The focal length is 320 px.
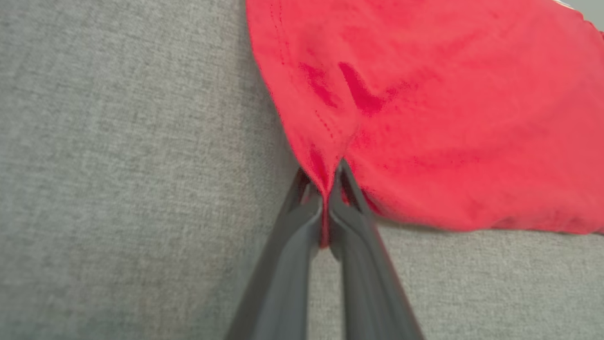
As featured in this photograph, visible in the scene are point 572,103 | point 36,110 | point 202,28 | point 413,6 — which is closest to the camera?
point 36,110

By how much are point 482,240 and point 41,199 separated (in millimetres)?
160

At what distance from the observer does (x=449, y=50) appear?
176 mm

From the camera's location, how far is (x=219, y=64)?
114 mm

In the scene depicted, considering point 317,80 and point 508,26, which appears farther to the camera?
point 508,26

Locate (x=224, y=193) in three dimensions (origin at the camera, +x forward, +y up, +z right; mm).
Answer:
(101, -7, -24)

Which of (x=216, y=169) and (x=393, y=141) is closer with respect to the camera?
(x=216, y=169)

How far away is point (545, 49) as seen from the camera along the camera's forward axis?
0.753 feet

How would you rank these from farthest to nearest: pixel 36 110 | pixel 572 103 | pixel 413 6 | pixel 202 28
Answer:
pixel 572 103
pixel 413 6
pixel 202 28
pixel 36 110

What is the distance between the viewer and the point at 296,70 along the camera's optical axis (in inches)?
4.93

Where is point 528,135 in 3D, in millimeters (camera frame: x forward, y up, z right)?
(176, 20, 133)

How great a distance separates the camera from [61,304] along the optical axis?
79 millimetres

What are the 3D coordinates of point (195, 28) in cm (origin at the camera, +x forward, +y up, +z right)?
(11.5, 5.3, -4.0)

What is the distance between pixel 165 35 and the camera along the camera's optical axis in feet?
0.360

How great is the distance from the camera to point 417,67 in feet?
0.511

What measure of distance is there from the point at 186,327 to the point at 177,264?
0.017 meters

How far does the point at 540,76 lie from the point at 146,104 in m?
0.250

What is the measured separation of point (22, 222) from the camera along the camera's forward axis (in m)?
0.080

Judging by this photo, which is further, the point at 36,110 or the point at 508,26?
the point at 508,26

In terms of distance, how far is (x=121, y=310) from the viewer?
84 millimetres

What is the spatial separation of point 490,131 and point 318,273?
4.81 inches

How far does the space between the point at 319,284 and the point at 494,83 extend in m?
0.164

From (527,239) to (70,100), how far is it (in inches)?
7.69
